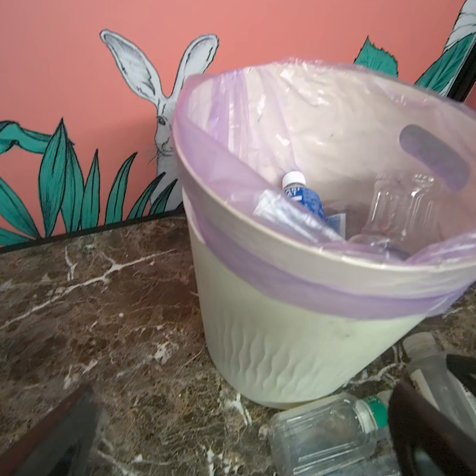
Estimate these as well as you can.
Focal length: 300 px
Which way, right or left in the image, would the blue label at [306, 193] be shoved if the bottle at [441, 388] were pushed straight into it?
=> left
If we keep only the pixel columns to the left of the bottle at [441, 388]'s center, is the blue label at [306, 193]'s center kept?
=> yes
